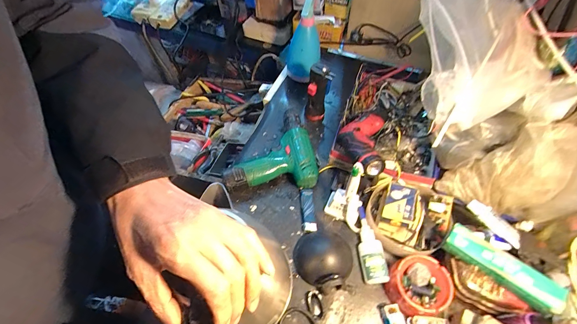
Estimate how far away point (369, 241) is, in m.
0.453
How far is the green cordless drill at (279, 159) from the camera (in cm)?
56.2
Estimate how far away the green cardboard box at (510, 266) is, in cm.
39.1
